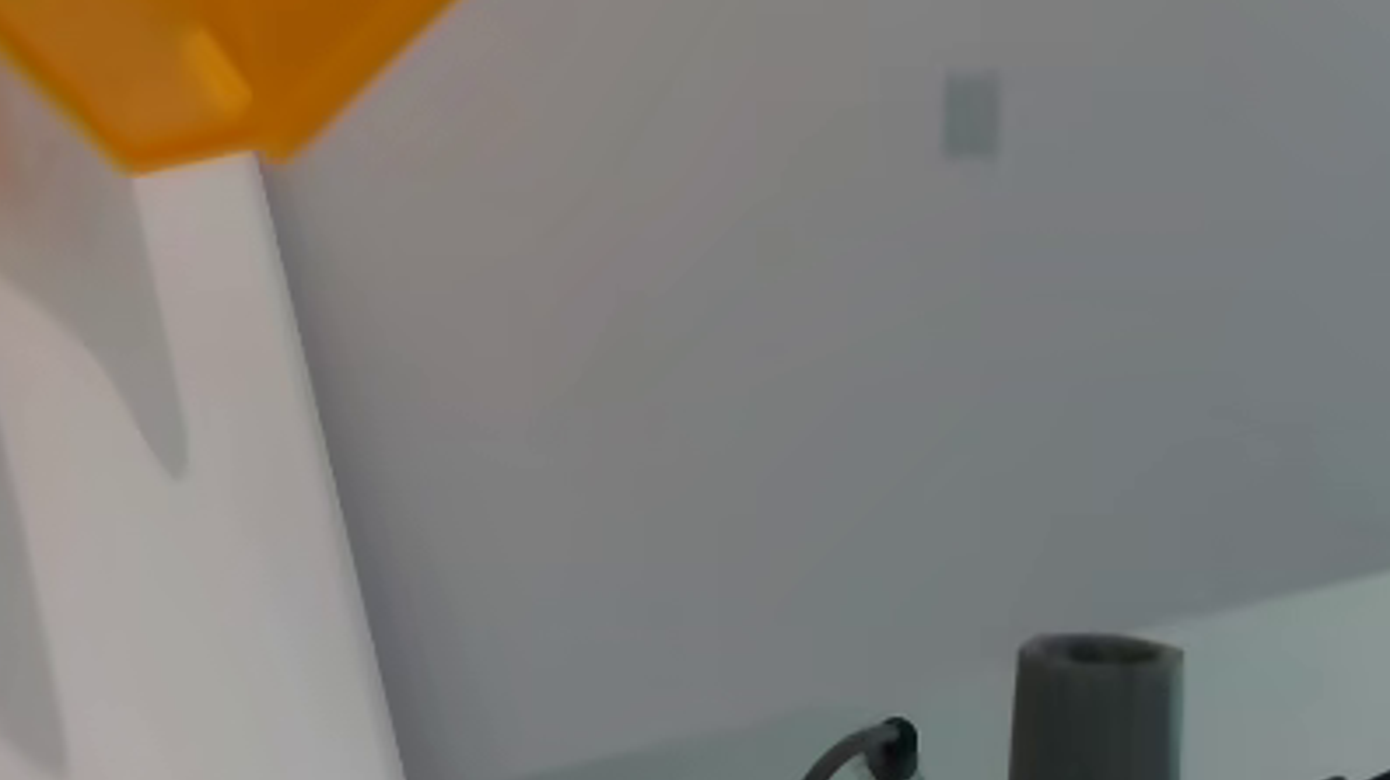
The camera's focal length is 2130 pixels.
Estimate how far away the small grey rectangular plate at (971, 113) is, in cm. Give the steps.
Real span ≈ 3.2 cm
Opposite edges: (973, 71), (973, 159)
Apparent span = 159 - 71 = 88 px
Depth = focal length × real span / apparent span = 2130 × 3.2 / 88 = 77.5 cm
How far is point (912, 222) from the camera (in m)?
0.79
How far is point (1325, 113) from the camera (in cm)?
77.9
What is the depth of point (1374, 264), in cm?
77.7
